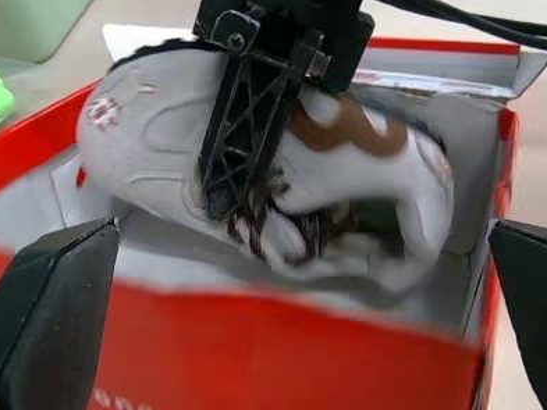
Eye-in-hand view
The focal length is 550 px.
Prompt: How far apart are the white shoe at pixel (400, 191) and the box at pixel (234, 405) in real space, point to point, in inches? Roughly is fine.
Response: 4 inches

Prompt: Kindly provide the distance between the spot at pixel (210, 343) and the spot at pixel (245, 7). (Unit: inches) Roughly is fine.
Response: 4 inches

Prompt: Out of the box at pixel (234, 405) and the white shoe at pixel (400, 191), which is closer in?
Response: the box

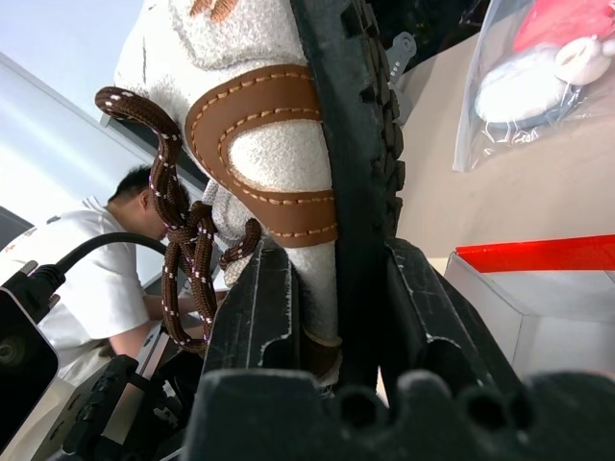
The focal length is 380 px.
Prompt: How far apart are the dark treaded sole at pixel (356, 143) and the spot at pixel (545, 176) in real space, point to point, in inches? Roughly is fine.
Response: 12 inches

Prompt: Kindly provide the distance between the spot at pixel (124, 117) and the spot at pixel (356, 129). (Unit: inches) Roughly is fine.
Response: 2 inches

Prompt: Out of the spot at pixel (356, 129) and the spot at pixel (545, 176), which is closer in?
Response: the spot at pixel (356, 129)

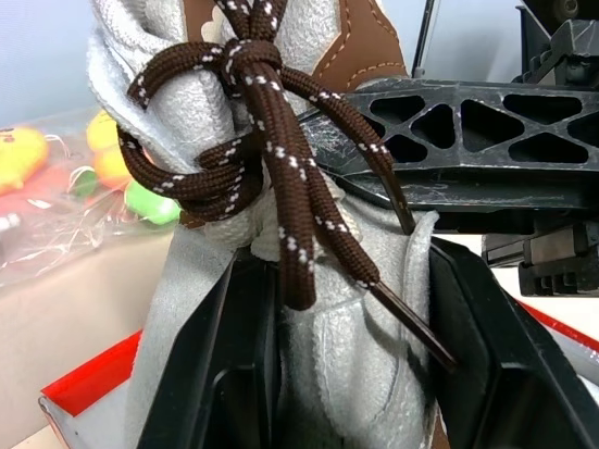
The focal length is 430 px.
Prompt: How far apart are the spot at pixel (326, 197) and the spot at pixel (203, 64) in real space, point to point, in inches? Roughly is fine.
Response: 1 inch

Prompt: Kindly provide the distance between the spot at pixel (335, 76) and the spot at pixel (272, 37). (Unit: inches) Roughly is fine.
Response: 1 inch

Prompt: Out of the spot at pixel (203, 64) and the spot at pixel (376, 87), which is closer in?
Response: the spot at pixel (203, 64)

